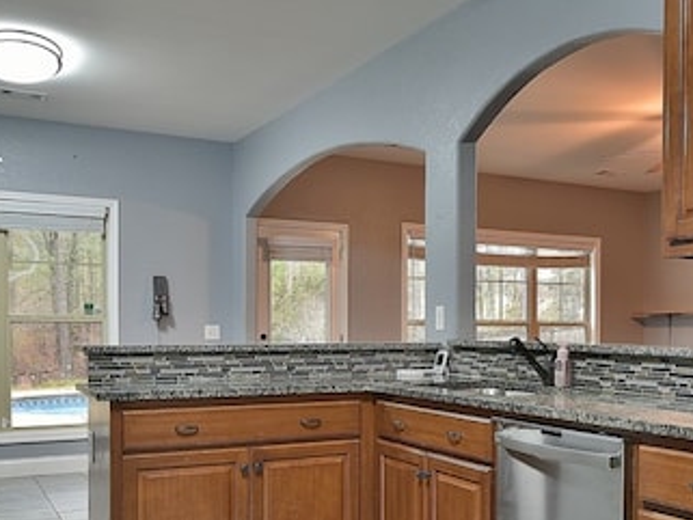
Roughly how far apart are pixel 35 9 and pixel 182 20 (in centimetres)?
70

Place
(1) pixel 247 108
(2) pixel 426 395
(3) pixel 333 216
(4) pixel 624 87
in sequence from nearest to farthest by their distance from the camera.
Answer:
(2) pixel 426 395, (4) pixel 624 87, (1) pixel 247 108, (3) pixel 333 216

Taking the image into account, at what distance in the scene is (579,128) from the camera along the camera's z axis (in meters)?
6.10

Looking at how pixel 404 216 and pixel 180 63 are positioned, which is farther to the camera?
pixel 404 216

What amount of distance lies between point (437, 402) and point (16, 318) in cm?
447

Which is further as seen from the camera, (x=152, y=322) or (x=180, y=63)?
(x=152, y=322)

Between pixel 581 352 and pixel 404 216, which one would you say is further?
pixel 404 216

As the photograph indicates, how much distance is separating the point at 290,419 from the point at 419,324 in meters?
4.46

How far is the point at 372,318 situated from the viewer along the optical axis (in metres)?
7.27

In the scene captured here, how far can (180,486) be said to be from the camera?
117 inches

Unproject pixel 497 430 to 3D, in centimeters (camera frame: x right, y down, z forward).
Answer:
(48, 54, 249)

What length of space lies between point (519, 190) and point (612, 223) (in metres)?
1.22

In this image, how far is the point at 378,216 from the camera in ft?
24.5

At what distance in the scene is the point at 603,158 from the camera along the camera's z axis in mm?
7072

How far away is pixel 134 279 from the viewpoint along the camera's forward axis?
664cm

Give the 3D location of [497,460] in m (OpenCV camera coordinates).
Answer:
(0.47, 0.63, 2.48)

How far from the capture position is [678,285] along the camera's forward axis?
839cm

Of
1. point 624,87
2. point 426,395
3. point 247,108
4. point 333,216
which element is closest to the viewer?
point 426,395

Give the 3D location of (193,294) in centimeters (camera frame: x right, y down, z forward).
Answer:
(-122, 29, 679)

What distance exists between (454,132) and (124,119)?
3.31 m

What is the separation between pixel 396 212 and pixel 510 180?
4.25 ft

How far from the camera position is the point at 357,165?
292 inches

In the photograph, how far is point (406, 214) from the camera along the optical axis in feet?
24.9
